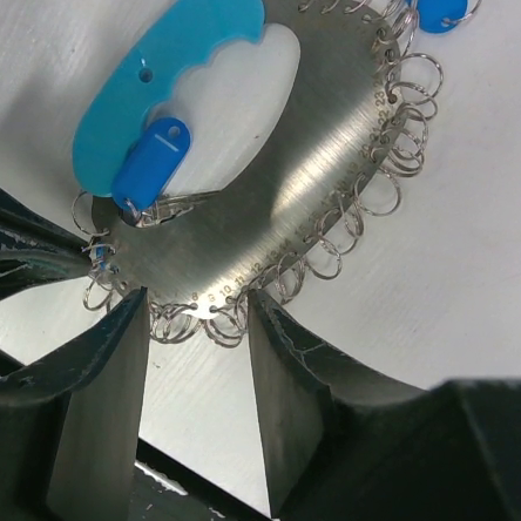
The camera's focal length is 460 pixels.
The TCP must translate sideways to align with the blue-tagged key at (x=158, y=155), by two centimetres to the left.
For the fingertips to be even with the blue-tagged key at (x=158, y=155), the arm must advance eight centimetres.
